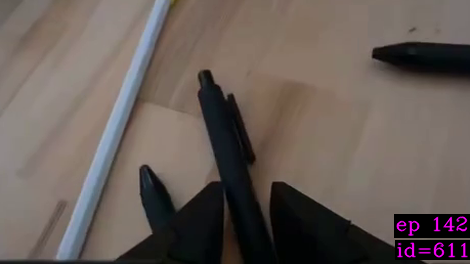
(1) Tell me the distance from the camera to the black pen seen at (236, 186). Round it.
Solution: about 11cm
